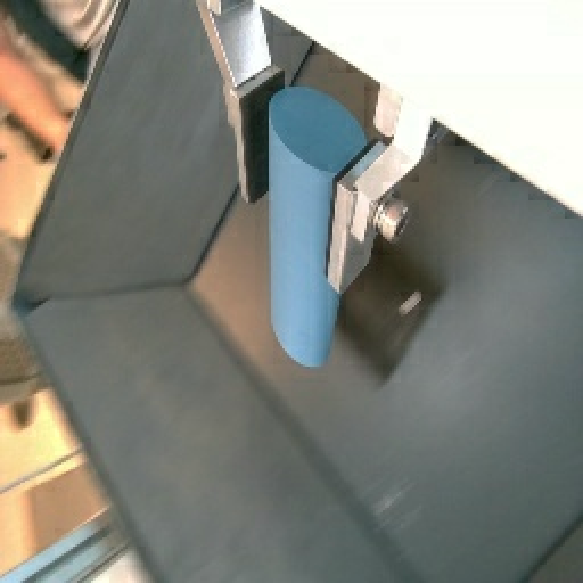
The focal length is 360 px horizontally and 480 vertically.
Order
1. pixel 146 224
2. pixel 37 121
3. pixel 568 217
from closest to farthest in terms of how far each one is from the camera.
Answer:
pixel 568 217 < pixel 146 224 < pixel 37 121

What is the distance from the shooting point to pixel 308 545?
1.357ft

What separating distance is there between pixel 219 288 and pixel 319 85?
0.842 ft

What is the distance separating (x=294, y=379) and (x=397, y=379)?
0.439 ft

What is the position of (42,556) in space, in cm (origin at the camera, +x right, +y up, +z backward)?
(-26.8, -22.0, -38.9)

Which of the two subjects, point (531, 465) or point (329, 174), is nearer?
point (329, 174)

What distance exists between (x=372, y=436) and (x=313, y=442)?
79 mm

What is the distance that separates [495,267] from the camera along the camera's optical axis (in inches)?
15.37

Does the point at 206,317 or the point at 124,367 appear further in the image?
the point at 206,317

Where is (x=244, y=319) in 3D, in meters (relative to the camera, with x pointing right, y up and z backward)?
(-0.058, -0.031, -0.515)

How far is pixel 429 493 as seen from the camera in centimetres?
41.3

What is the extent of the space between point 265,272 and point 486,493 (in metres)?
0.33

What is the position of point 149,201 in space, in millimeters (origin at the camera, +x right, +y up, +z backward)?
(-192, 95, -500)

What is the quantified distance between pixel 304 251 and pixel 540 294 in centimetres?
35.3

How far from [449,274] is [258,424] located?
276 mm

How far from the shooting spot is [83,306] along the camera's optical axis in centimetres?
51.7

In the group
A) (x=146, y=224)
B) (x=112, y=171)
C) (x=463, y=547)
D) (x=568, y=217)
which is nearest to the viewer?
(x=568, y=217)

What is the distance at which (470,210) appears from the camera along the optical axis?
0.40 metres

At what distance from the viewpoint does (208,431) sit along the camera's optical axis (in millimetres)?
458

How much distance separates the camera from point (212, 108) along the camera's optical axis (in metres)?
0.47

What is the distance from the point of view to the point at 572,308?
1.187 ft

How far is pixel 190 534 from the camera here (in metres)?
0.40

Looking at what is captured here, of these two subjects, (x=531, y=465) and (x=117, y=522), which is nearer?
(x=531, y=465)
